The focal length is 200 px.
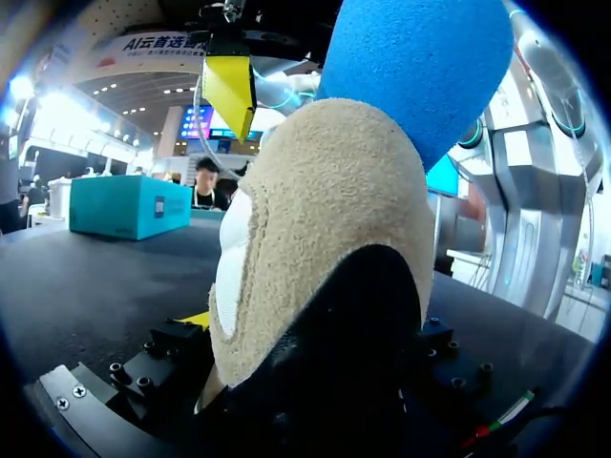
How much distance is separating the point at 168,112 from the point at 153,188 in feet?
22.264

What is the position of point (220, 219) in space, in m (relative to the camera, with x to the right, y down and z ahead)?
(-0.435, -0.070, 0.982)

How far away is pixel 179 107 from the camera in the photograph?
451.3 centimetres

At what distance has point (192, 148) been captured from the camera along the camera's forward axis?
4.830 metres

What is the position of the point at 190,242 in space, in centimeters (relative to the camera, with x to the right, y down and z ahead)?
(-25.0, 2.1, 39.6)

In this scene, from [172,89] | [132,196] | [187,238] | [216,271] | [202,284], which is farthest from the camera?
[172,89]

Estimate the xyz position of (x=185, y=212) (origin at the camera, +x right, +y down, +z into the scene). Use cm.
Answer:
(-41.0, -7.3, 61.2)

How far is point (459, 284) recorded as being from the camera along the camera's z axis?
0.928ft

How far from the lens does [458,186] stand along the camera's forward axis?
157.4 centimetres

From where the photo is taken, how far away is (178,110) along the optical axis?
452.1 centimetres

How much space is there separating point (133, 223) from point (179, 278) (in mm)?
245

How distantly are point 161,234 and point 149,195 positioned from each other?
116 mm

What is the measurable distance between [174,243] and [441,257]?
2.121 metres

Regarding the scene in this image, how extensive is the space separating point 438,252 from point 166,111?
7524 millimetres

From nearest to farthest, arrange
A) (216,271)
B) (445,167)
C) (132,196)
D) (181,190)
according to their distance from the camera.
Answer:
(216,271), (132,196), (181,190), (445,167)

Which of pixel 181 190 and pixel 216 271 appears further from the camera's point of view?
pixel 181 190

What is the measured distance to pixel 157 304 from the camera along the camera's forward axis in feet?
0.451

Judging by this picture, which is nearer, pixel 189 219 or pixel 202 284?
pixel 202 284

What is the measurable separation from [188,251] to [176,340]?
31.1 cm

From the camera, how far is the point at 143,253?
261 millimetres

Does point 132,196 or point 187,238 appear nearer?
point 132,196

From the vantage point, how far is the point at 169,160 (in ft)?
15.361

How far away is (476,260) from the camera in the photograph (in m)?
0.758
